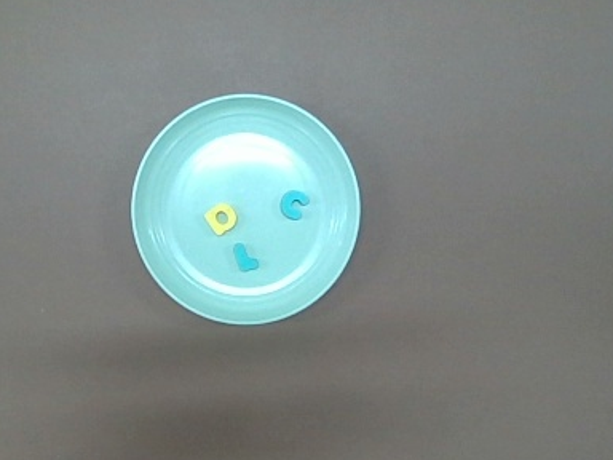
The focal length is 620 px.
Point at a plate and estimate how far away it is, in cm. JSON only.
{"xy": [245, 192], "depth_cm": 55.2}
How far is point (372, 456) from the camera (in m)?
0.597
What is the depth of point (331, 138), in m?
0.521
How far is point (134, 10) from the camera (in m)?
0.532
